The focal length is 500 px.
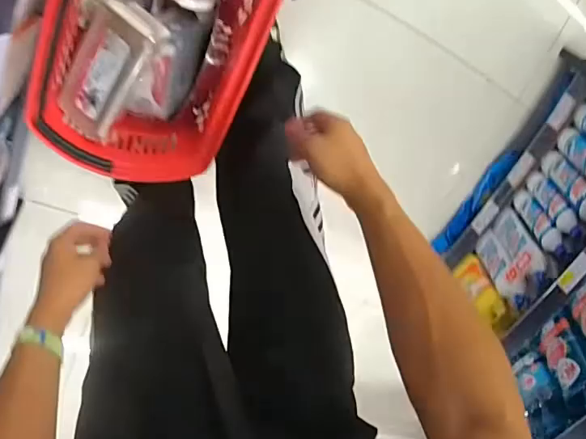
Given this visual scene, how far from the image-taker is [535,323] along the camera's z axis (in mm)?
1074

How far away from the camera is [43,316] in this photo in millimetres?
433

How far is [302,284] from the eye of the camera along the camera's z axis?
582 millimetres

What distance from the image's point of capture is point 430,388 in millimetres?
362

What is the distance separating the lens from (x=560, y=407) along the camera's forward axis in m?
0.942

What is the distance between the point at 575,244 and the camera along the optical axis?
106.3 centimetres

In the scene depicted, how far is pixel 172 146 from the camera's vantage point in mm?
862

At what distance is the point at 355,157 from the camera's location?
0.493 metres
